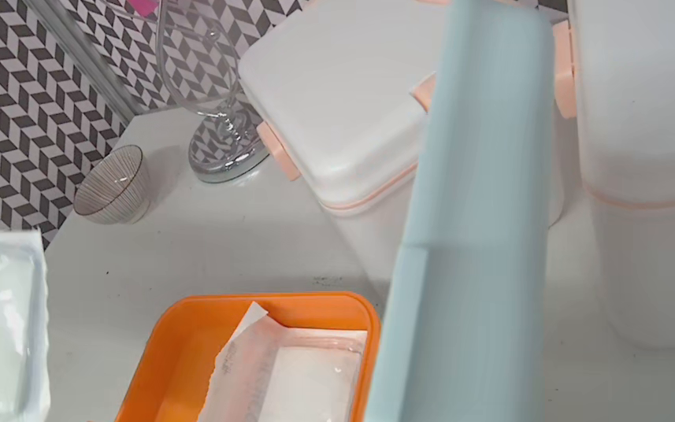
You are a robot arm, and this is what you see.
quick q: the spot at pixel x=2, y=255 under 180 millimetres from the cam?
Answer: no
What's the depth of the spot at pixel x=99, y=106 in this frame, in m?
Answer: 0.862 metres
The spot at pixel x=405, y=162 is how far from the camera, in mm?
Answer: 334 millimetres
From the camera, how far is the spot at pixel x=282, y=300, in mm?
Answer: 291 millimetres
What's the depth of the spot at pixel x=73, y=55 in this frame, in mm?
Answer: 810 millimetres
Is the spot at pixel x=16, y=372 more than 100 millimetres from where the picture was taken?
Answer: yes
